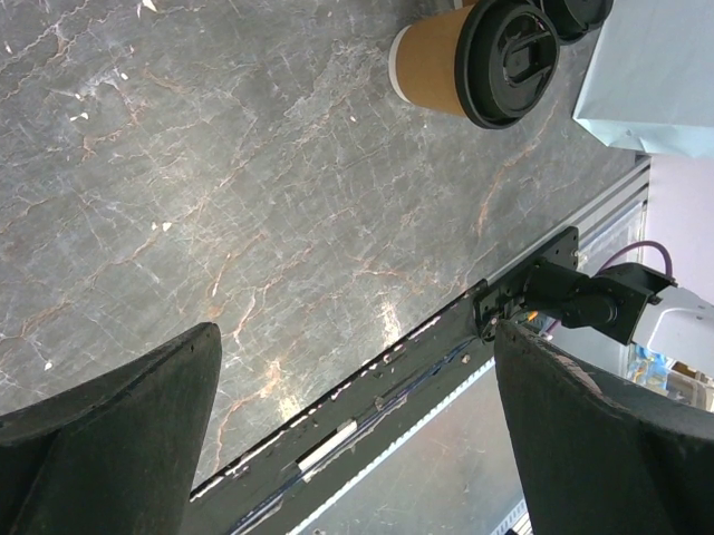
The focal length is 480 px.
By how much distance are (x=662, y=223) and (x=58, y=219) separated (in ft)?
2.668

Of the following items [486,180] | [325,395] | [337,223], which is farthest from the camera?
[486,180]

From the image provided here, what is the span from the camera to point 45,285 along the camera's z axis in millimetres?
281

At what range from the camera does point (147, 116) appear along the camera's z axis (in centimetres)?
28.7

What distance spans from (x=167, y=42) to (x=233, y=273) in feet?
0.509

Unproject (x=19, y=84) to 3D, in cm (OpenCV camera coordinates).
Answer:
(-17.3, -9.4, 24.7)

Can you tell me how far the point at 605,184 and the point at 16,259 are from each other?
666mm

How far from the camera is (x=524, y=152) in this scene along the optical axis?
524 mm

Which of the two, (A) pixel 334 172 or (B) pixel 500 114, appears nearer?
(B) pixel 500 114

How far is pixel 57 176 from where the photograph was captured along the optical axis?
268 millimetres

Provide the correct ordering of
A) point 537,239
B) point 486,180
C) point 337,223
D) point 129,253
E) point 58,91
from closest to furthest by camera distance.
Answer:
point 58,91
point 129,253
point 337,223
point 486,180
point 537,239

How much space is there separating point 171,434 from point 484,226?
456mm

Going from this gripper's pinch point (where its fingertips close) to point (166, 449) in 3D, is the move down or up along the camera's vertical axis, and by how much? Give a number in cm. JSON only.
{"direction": "down", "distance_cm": 2.1}

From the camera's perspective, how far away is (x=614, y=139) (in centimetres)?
59.2

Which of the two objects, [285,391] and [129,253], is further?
[285,391]

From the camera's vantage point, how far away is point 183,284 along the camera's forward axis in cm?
33.3

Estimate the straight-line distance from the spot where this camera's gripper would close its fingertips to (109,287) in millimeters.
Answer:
218

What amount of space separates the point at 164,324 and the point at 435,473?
41.5cm

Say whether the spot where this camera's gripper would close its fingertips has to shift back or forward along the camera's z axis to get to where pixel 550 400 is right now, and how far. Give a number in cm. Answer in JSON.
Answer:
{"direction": "back", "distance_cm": 4.6}

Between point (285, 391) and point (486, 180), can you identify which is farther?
point (486, 180)

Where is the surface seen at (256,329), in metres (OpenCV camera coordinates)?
(-0.079, 0.049, 0.380)

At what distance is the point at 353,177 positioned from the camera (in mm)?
394

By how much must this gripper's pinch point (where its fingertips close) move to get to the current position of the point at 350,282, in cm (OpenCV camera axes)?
(-0.5, -0.6, 27.6)

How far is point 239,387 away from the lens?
0.387m

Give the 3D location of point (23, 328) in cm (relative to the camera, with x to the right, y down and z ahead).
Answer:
(-19.4, 3.6, 28.1)

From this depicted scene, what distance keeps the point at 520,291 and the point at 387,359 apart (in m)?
0.200

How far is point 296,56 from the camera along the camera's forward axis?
1.092 feet
